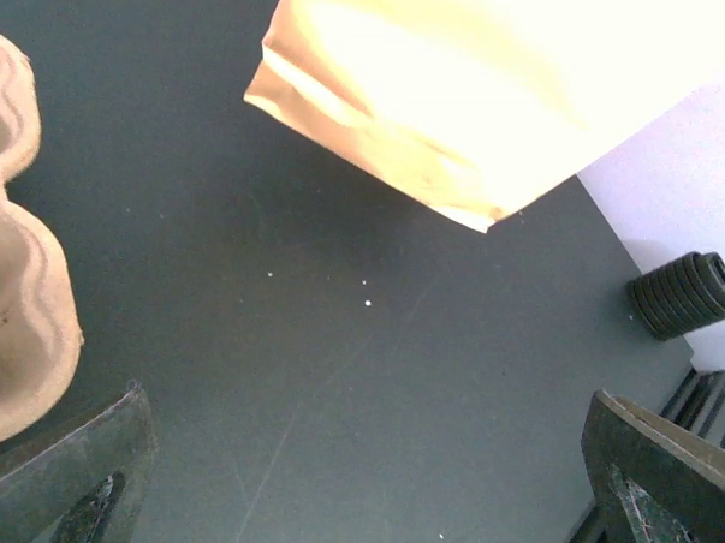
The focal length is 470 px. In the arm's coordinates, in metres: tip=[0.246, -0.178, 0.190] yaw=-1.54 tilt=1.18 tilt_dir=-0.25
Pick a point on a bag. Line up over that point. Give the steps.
Bag: pixel (461, 87)
Where the gripper would land: (154, 523)
Error right in the image ≈ 0.062 m
Error up in the image ≈ 0.184 m
Image right, in the arm's axes = (cos(yaw), sin(yaw)) = (cos(-1.54), sin(-1.54)) = (0.031, -1.000)
Image up, in the arm's axes = (-sin(yaw), cos(yaw)) = (1.000, 0.031)
Move = error right × image right + error up × image up = 0.062 × (0.031, -1.000) + 0.184 × (1.000, 0.031) = (0.186, -0.056) m
New position = tip + move = (0.246, -0.178) + (0.186, -0.056) = (0.432, -0.234) m
Length of the move = √(0.186² + (-0.056)²) = 0.194 m
Lined up before the move (within 0.02 m)? 0.194 ≥ 0.02, so no
